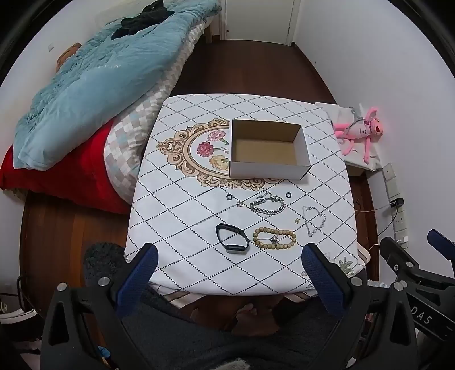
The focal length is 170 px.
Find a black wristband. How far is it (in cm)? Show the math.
Location: (231, 248)
Endpoints: (231, 252), (233, 225)
Size in the image = sqrt((233 - 231)**2 + (252 - 225)**2) = 27 px
Actual size ~ 5.5 cm
Depth = focal length * actual size / size in the image = 170 * 5.5 / 27 = 34.6 cm
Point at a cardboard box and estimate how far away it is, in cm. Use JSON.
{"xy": [266, 149], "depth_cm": 43.4}
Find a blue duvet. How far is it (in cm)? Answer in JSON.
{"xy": [108, 73], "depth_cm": 34.8}
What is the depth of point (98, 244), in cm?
30.7
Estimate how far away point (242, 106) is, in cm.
49.4
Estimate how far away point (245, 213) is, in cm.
37.7
